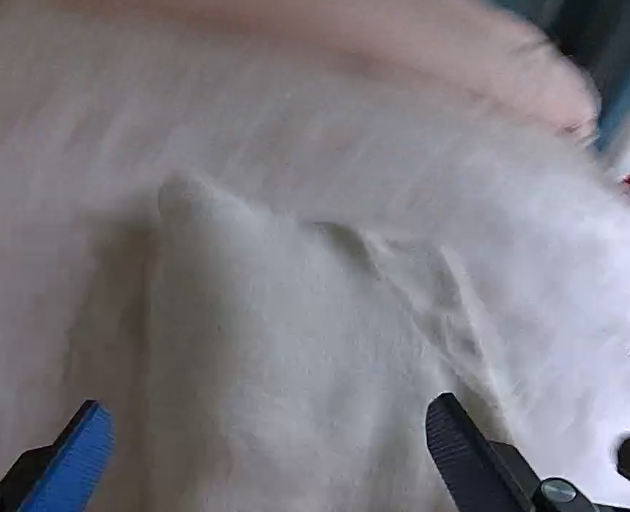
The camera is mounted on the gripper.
Input: Looking at this photo, is pixel (379,279) farther from the camera than pixel (527,248)? Yes or no?
Output: no
Input: depth from camera for pixel (571,369)
A rough figure will do.
Output: 0.44 meters
Input: Of pixel (548,375) and pixel (40,38), which has the smaller depth?
Output: pixel (548,375)
Input: Which is the more distant of pixel (422,39) and pixel (617,275)?
Output: pixel (422,39)
